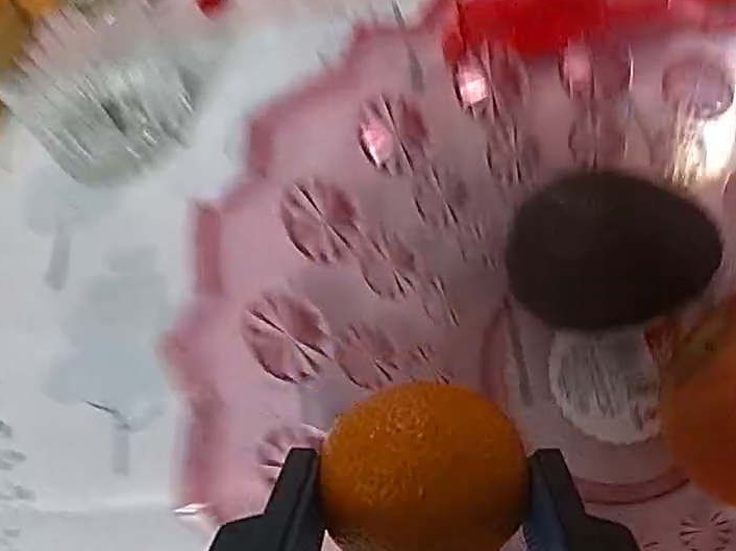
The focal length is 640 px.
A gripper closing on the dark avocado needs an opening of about two inches.
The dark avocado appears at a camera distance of eight inches.
